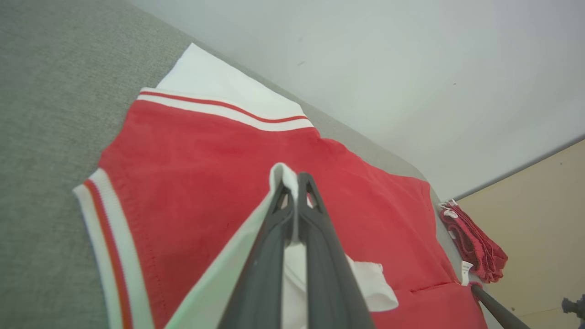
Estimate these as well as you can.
| farther of the surface at x=330, y=96 and the surface at x=276, y=47 | surface at x=330, y=96 |
| farther object (the surface at x=145, y=219 | the surface at x=529, y=64) | surface at x=529, y=64 |
| distance from camera to the surface at x=476, y=263 (inches) | 15.1 |
| farther from lens, the surface at x=100, y=72 or the surface at x=80, y=266 | surface at x=100, y=72 |
| Euclidean distance the surface at x=476, y=263 to the surface at x=529, y=64 (inches) | 23.9 |
